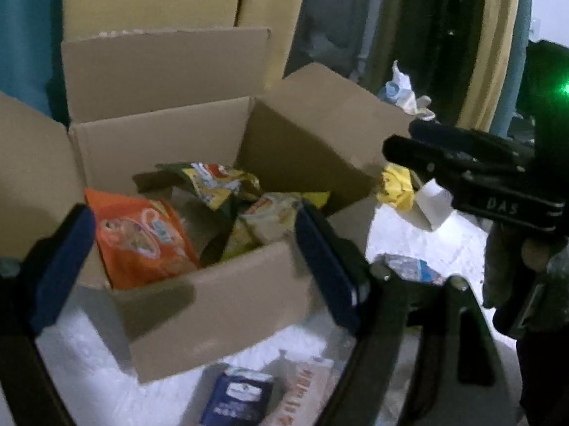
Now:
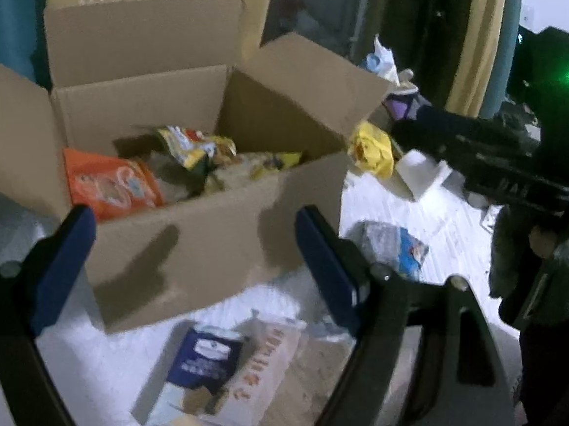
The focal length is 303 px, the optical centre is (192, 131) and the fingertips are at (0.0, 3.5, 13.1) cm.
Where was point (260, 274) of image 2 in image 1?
[288, 316]
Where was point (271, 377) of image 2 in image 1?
[303, 418]
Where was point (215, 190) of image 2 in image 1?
[245, 236]
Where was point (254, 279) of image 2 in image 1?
[282, 322]
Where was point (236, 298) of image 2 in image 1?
[266, 341]
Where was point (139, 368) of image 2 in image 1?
[171, 411]
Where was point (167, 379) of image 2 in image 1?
[200, 422]
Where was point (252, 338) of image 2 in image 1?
[281, 379]
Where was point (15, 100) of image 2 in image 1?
[32, 138]
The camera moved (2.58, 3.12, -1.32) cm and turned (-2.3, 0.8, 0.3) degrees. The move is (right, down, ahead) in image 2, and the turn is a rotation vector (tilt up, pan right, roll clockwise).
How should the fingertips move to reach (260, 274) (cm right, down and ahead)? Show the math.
Same point in image 1: (288, 316)
Lens distortion: too large to triangulate
Depth by eye: about 25.2 cm
Right of the camera: about 6.3 cm
Down from the camera: about 13.1 cm
Offset = (right, down, depth) - fingertips = (6.3, 13.1, 25.2) - (0.0, 3.5, 13.1) = (6.3, 9.6, 12.1) cm
If I closed now, would that point be between the fingertips? no
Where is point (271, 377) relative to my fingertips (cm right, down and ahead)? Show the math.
Same point in image 1: (303, 418)
Lens distortion: too large to triangulate
Depth by eye: about 15.9 cm
Right of the camera: about 5.7 cm
Down from the camera: about 17.8 cm
Offset = (right, down, depth) - fingertips = (5.7, 17.8, 15.9) - (0.0, 3.5, 13.1) = (5.7, 14.3, 2.8) cm
If I closed now, would that point be between the fingertips? no
